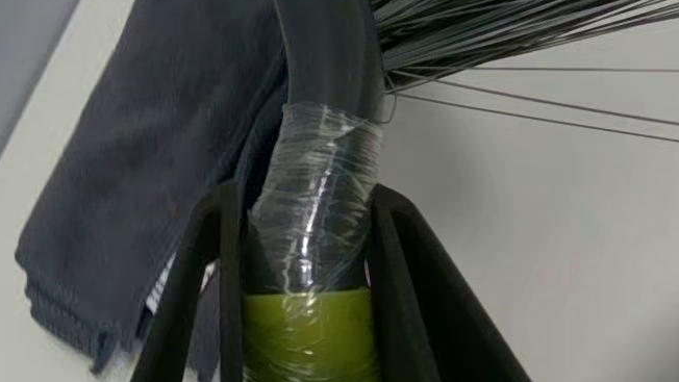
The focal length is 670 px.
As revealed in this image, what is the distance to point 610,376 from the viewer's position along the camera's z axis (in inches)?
7.83

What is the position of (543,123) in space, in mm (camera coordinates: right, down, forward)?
(64, -21, 227)

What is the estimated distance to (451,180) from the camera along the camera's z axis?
0.764 feet

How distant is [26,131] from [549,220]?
0.814ft

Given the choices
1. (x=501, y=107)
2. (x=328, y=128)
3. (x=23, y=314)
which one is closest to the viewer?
(x=328, y=128)

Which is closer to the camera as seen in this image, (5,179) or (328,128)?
(328,128)

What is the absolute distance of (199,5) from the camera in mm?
256

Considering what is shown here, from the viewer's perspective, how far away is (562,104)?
22.6 cm

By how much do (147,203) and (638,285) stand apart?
0.537 feet

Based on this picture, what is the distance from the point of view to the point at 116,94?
0.27 metres

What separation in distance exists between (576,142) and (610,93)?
0.02 meters

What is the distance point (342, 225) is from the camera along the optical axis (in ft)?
0.35

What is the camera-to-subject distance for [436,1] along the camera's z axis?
12.3cm

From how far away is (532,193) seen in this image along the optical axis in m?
0.22

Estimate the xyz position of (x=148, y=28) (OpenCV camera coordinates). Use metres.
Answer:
(-0.078, -0.065, 0.268)

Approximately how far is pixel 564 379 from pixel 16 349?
230 mm

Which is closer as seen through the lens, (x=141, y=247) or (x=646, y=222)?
(x=646, y=222)

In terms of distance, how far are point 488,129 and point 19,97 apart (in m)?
0.23

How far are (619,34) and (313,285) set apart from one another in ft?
0.54

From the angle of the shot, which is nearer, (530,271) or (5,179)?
(530,271)

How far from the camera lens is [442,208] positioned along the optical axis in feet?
0.76

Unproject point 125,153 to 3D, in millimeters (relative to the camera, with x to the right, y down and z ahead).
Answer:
(-83, -15, 255)

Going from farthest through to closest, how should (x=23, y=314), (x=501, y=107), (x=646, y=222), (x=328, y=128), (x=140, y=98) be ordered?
(x=23, y=314), (x=140, y=98), (x=501, y=107), (x=646, y=222), (x=328, y=128)
